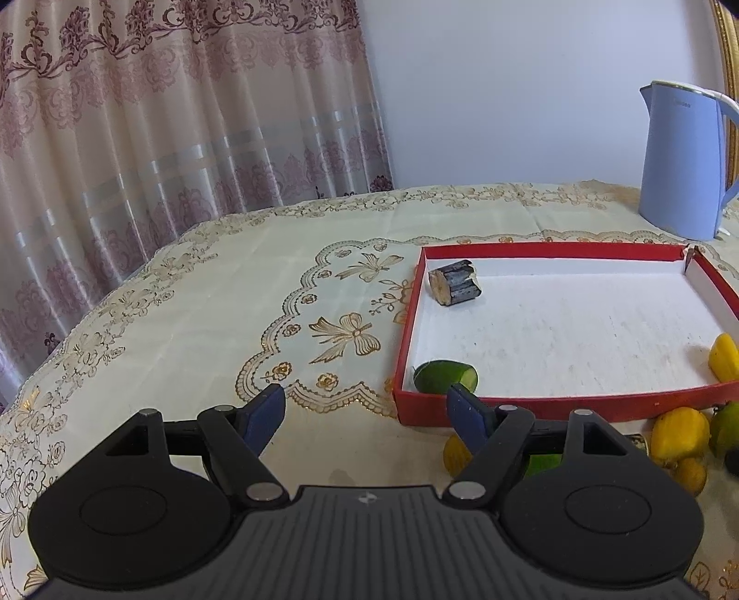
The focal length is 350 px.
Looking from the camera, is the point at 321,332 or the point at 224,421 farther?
the point at 321,332

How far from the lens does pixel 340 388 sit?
24.5 centimetres

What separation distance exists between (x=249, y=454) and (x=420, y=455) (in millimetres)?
141

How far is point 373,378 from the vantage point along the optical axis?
0.248 m

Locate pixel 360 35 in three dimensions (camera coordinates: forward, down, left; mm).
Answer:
(1005, -1020, 23)

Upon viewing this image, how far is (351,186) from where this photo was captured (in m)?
1.253

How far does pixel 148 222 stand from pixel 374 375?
0.769 meters

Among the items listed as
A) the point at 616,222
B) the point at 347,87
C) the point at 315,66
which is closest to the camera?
the point at 616,222

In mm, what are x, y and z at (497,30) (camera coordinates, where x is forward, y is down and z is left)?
(801, -907, -427)

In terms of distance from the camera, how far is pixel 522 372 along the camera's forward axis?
0.729ft

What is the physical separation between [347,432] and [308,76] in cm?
116.1

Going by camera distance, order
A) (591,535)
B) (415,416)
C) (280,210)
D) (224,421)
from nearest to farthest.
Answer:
(591,535) → (224,421) → (415,416) → (280,210)

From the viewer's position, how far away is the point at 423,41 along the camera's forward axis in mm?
941

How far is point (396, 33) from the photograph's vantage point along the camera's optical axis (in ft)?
3.137

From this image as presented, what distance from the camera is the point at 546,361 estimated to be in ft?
0.738

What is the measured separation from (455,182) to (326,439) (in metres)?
1.200

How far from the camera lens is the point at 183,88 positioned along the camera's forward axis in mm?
651

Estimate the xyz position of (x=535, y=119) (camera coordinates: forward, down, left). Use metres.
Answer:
(0.937, -0.631, -0.567)

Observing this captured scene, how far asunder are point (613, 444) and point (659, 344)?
8.99 inches

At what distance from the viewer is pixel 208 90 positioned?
2.450 feet

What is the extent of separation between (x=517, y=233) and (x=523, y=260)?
0.108 m

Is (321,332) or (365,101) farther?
(365,101)
